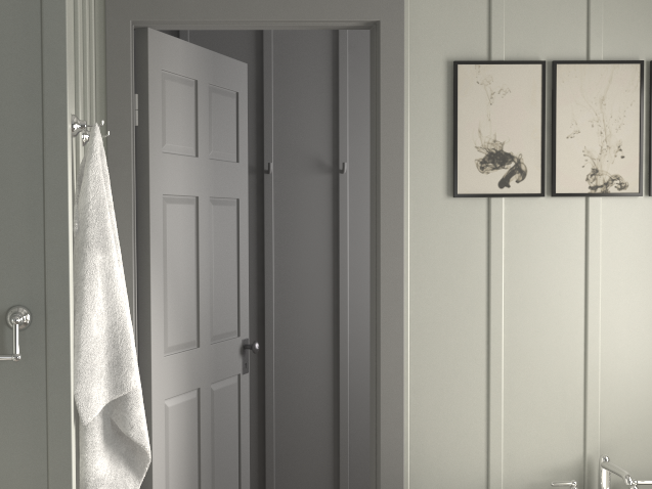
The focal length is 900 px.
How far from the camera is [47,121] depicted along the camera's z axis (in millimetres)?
1957

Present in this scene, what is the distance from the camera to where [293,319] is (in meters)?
4.43

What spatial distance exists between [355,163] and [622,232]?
1.50m

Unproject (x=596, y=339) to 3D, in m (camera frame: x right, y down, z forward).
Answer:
(0.92, 0.33, 3.29)

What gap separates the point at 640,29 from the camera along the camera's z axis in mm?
3301

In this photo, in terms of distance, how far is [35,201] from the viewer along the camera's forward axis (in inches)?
77.1

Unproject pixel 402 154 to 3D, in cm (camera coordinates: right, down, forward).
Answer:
(25, -30, 314)

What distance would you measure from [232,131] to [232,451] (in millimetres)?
1310

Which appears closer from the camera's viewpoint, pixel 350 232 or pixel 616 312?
pixel 616 312

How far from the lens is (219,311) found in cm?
356

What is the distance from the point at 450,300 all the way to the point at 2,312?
1695 mm

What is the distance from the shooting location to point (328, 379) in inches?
176

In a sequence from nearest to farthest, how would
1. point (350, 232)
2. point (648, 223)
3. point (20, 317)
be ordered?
point (20, 317) < point (648, 223) < point (350, 232)

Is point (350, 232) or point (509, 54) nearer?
point (509, 54)

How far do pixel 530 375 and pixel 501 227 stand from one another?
1.72ft

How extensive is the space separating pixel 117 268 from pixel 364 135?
2.53 meters

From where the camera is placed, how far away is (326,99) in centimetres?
444

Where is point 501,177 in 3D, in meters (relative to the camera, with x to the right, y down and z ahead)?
(0.59, -0.23, 3.21)

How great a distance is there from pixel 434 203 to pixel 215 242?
87 cm

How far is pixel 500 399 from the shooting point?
127 inches

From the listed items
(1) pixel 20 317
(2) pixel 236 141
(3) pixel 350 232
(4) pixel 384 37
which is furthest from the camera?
(3) pixel 350 232

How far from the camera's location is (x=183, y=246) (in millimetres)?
3279
